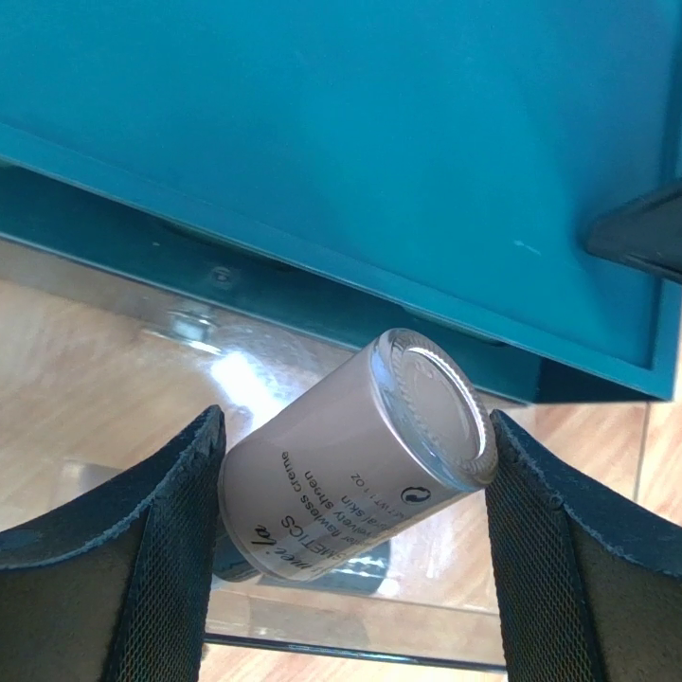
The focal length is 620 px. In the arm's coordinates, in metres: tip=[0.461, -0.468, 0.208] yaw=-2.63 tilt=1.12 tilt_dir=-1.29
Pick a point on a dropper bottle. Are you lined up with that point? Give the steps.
Dropper bottle: at (345, 491)
Going straight down, the gripper lands at: (358, 425)
Offset right in the picture ≈ -0.015 m
Offset up in the picture ≈ -0.015 m
Picture right, in the arm's axes = (cos(yaw), sin(yaw)) = (cos(-2.63), sin(-2.63)) = (-0.872, -0.490)
Picture up, in the arm's axes = (-sin(yaw), cos(yaw)) = (0.490, -0.872)
Move = offset right * picture right + offset up * picture up = -0.015 * (-0.872, -0.490) + (-0.015) * (0.490, -0.872) = (0.006, 0.020) m
New position = tip + move = (0.461, -0.468) + (0.006, 0.020) = (0.467, -0.448) m
Length of the move = sqrt(0.006^2 + 0.020^2) = 0.021 m
Lined up (within 0.02 m)? 0.021 >= 0.02, so no
